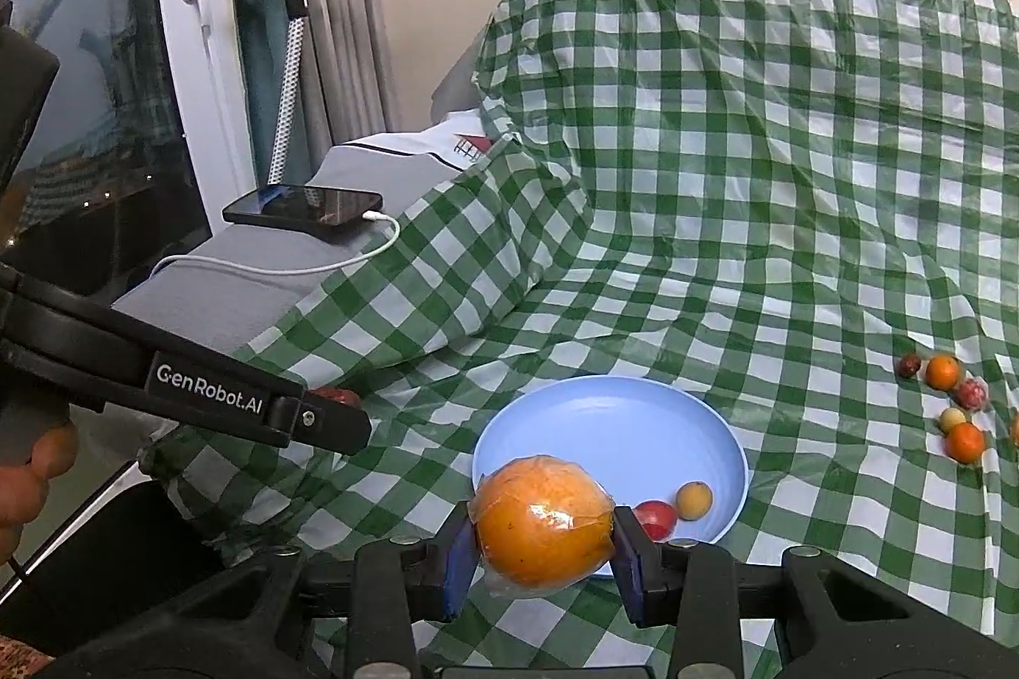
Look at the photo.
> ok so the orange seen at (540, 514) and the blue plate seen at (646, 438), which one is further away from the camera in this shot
blue plate
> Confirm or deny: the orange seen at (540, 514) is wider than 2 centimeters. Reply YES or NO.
YES.
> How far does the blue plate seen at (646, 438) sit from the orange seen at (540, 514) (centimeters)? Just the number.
32.0
